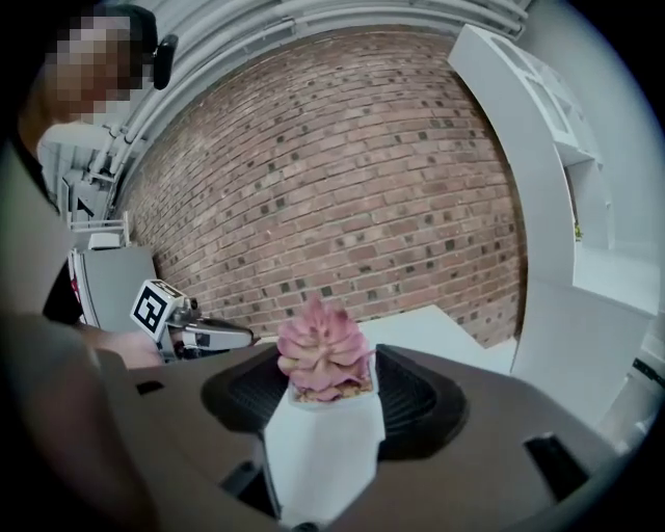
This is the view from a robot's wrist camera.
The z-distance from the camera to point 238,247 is 67.0 centimeters.
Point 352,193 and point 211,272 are 81.4 centimeters apart.
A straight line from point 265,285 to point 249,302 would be 14.2 centimeters long.
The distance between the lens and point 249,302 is 71.0 centimeters.
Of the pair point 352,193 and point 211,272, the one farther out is point 211,272.
